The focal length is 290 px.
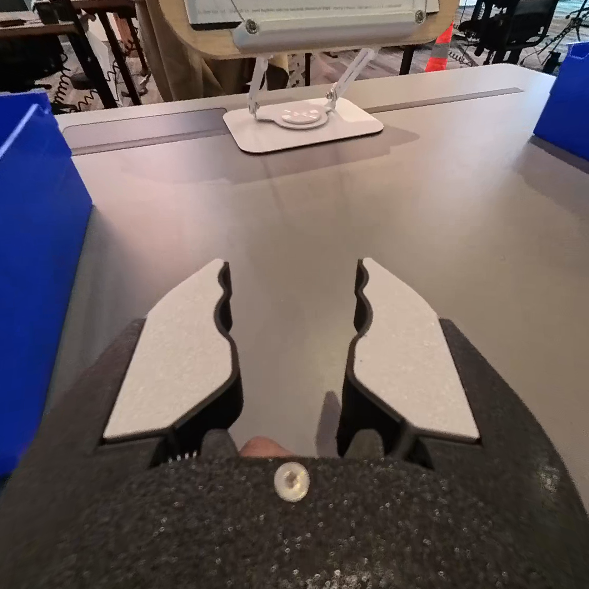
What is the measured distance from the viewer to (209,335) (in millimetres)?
84

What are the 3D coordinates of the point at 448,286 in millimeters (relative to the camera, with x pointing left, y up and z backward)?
(-125, 7, -233)

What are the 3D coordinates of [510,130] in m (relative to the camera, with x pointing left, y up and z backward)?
(-0.325, 0.249, -0.419)

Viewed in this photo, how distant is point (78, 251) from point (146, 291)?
8.6 centimetres

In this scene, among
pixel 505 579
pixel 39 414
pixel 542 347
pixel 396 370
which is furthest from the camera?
pixel 542 347

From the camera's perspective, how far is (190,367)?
7.5 centimetres

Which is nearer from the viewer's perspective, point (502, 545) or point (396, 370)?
point (502, 545)

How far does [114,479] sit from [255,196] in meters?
0.30

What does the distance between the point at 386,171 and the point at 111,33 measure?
2445 millimetres

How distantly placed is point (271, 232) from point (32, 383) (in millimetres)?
203

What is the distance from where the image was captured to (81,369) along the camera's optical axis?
0.19 meters

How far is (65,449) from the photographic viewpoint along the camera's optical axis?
0.06 m

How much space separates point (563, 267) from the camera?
24.3 cm

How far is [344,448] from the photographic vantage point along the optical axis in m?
0.16

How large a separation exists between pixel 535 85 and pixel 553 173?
15.01 inches

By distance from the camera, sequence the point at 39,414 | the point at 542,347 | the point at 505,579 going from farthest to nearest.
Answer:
the point at 542,347
the point at 39,414
the point at 505,579

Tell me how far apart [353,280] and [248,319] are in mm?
92

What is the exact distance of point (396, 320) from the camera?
90 millimetres

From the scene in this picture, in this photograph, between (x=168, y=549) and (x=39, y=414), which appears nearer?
(x=168, y=549)

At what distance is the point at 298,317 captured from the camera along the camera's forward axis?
8.53 inches

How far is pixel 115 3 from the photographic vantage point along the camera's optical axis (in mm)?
1465

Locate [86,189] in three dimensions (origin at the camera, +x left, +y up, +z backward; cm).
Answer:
(22.0, 11.2, -30.2)

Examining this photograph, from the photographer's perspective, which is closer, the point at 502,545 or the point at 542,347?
the point at 502,545
